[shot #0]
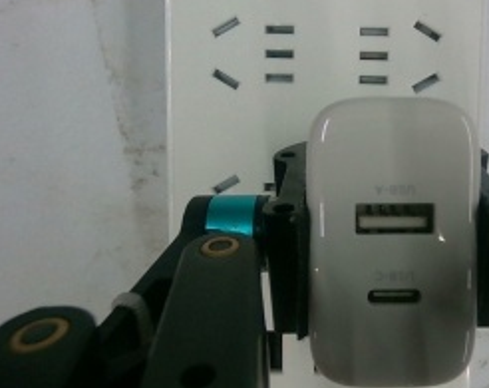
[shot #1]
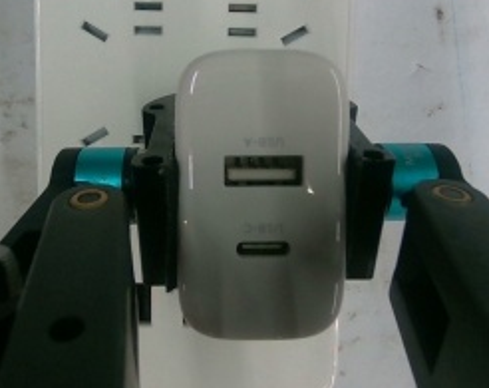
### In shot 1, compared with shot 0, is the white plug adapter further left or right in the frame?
left

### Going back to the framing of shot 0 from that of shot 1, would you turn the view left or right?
left

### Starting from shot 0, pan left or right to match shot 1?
right

